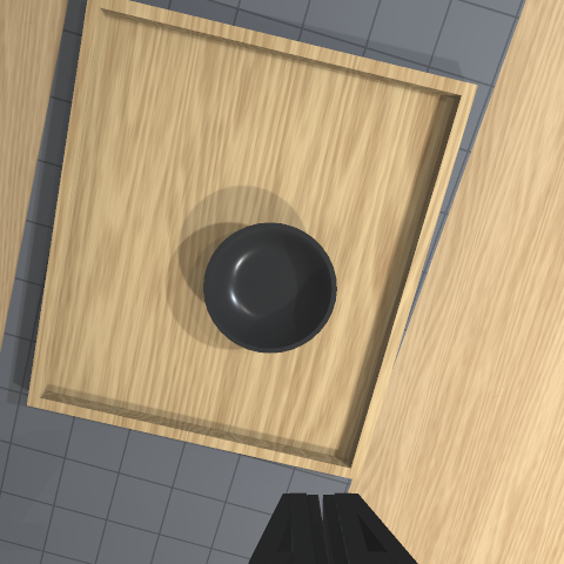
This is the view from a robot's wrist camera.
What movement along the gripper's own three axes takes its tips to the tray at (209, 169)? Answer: Move 4.6 cm to the left, 7.1 cm up and 21.8 cm forward.
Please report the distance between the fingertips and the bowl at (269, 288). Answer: 21.3 cm in a straight line.
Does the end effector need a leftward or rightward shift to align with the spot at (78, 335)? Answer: Left, I think.
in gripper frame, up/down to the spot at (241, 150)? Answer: Offset is 8.2 cm up.
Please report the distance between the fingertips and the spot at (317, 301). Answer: Distance is 20.6 cm.
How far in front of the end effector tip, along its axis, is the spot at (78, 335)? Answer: Approx. 21.7 cm.
